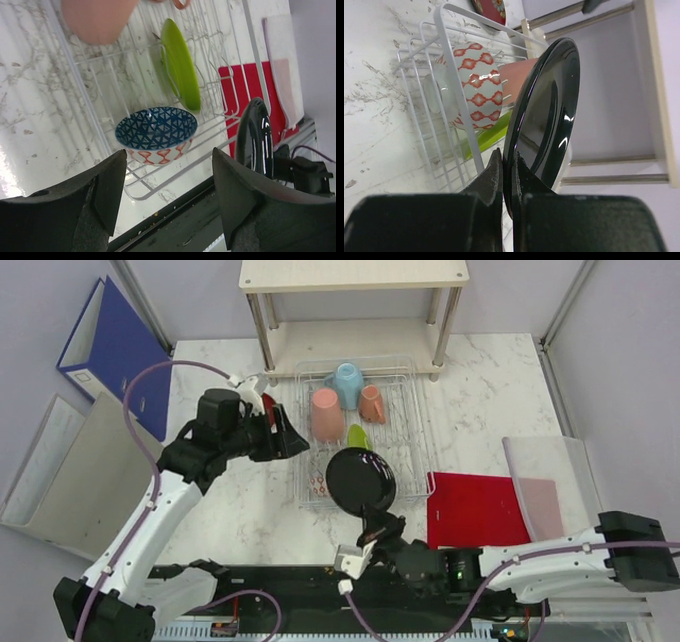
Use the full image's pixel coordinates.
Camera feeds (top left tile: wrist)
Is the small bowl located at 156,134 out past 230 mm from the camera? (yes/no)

yes

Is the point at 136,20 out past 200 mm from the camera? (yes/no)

yes

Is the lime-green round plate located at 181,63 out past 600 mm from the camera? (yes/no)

no

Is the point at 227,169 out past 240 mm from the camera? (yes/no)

no

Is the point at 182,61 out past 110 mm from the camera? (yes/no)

yes

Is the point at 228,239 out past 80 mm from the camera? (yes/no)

yes

